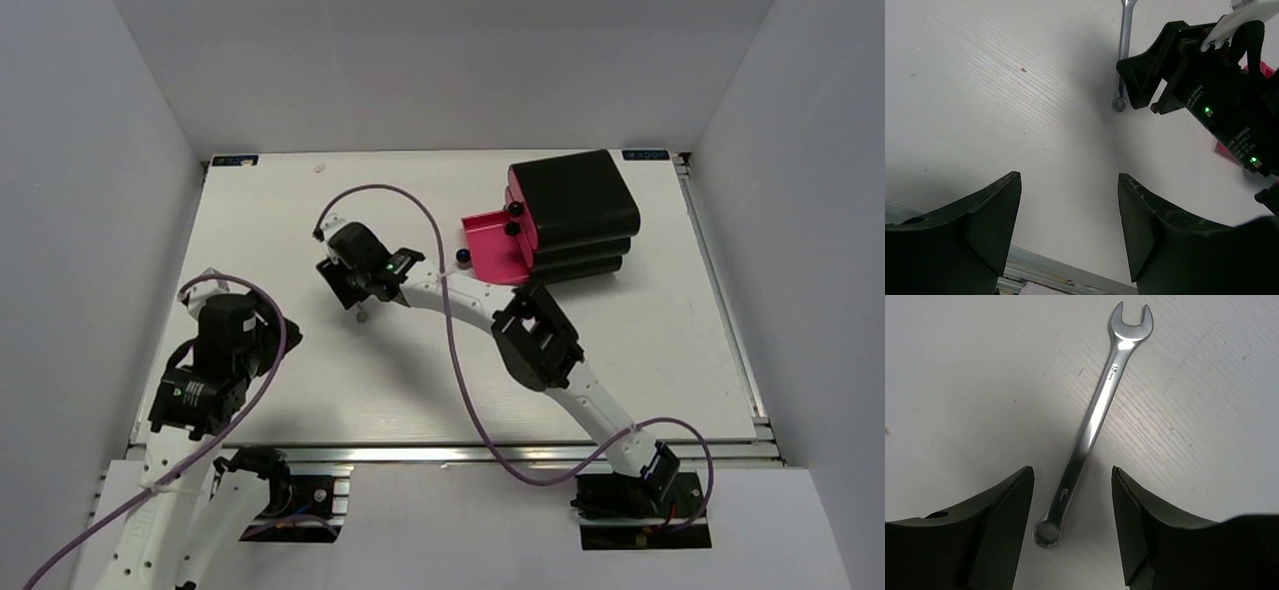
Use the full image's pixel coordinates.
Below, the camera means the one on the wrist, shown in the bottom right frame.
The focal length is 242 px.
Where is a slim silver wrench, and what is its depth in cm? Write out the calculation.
Position in the image: (1094, 427)
Edge pixels: (1047, 548), (1130, 325)
Size in the image = sqrt((1130 - 1047)^2 + (548 - 325)^2) = 238 px
Actual size ≈ 17.4 cm
Distance = focal length * actual size / size in the image = 242 * 17.4 / 238 = 17.7 cm
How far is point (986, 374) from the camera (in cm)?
17.7
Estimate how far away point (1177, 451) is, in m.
0.178
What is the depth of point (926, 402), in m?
0.179
